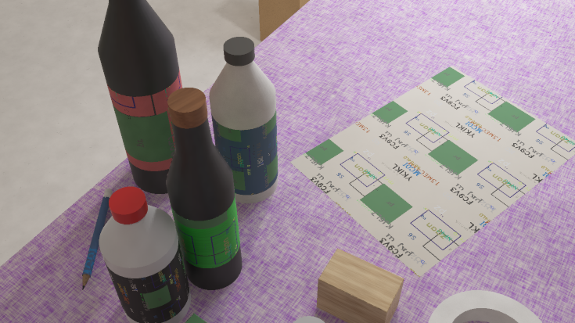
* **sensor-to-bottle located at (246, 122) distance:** 0.61 metres
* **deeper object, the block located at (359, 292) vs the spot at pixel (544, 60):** the spot at pixel (544, 60)
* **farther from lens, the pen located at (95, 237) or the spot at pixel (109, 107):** the spot at pixel (109, 107)
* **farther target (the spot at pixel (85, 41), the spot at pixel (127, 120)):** the spot at pixel (85, 41)
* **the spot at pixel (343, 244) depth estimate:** 0.66 metres
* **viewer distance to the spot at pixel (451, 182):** 0.72 metres
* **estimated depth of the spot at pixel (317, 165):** 0.74 metres
